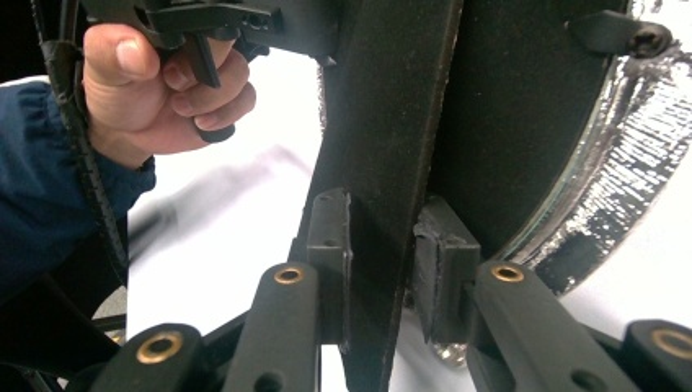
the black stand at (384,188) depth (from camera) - 9cm
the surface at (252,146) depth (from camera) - 31cm
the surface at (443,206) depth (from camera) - 9cm
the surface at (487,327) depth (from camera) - 6cm
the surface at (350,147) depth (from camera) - 11cm
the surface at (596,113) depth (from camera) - 8cm
